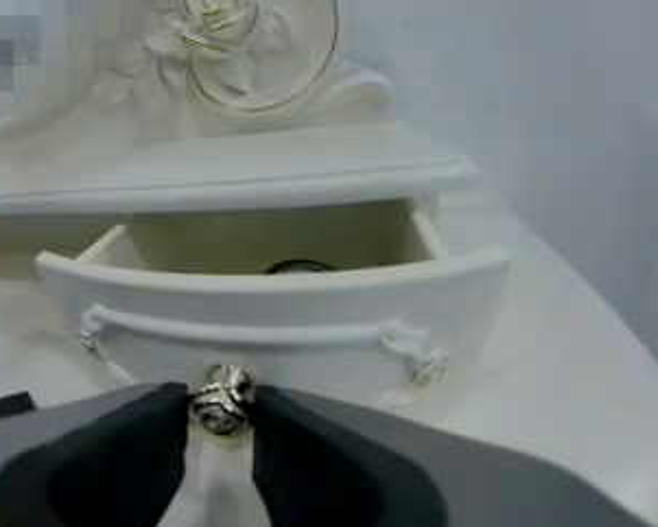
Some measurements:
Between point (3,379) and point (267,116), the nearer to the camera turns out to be point (3,379).
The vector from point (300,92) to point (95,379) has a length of 0.231 meters.
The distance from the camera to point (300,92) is 0.224 meters.
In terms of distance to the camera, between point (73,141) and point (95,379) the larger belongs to point (73,141).
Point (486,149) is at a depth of 0.282 meters.
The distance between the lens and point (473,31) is 0.229 meters.
